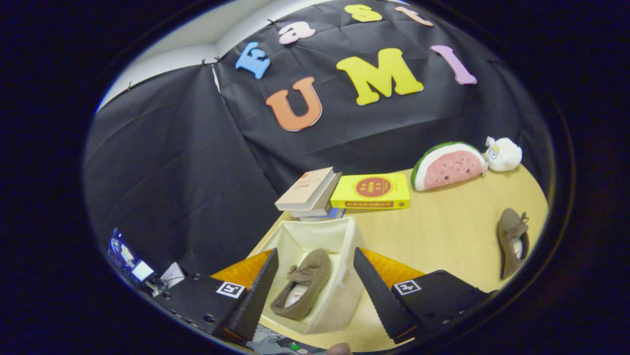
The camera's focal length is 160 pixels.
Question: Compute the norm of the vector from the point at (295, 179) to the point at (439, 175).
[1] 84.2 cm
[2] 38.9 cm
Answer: [1] 84.2 cm

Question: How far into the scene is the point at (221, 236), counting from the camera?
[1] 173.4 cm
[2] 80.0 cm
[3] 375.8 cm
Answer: [2] 80.0 cm

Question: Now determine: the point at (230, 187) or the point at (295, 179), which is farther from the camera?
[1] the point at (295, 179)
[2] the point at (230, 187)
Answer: [1] the point at (295, 179)

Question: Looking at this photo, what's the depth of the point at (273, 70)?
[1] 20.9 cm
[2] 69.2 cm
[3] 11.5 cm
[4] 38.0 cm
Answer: [2] 69.2 cm

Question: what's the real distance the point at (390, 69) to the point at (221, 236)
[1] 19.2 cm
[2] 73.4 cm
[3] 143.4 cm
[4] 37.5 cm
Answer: [3] 143.4 cm

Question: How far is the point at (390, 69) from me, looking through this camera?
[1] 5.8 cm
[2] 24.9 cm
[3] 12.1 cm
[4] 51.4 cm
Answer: [4] 51.4 cm

